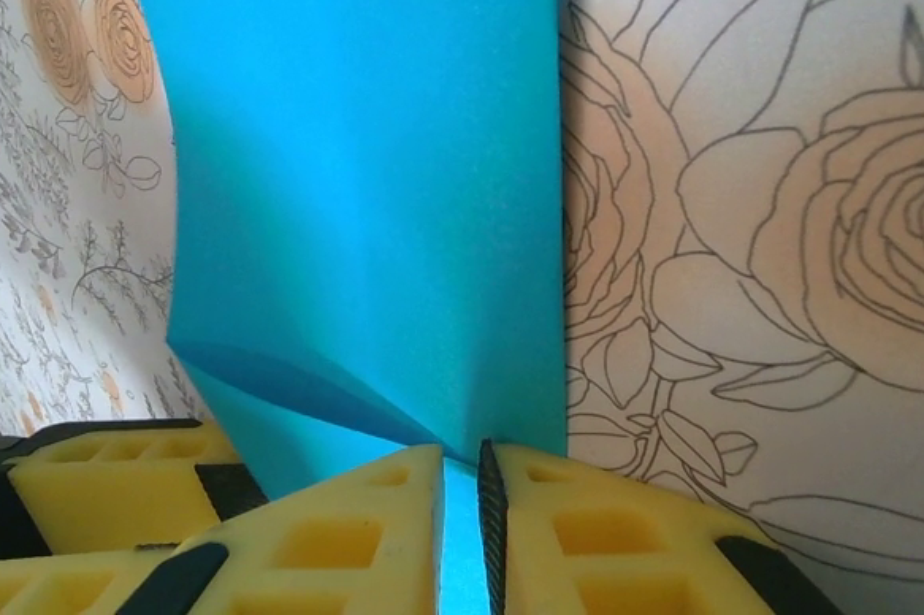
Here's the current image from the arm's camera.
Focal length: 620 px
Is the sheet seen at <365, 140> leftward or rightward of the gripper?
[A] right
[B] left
B
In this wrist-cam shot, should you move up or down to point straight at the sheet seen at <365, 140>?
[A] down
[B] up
B
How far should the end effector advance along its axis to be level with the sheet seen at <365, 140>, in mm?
16 millimeters
